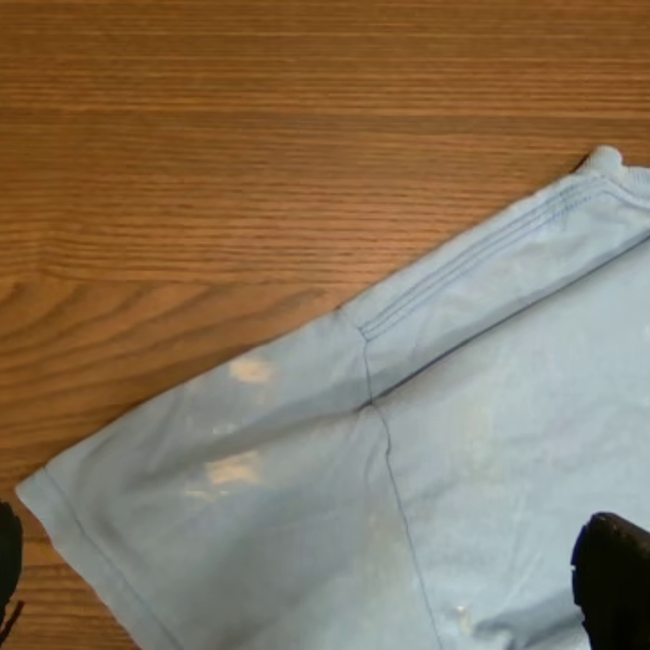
Prompt: Would cropping away the right half of this picture keep the part of the fabric at 611,362 in view?
Response: No

Prompt: If the image were flipped top to bottom before planning, on which side, right or left, would the fabric at 611,362 appear?
Response: Right

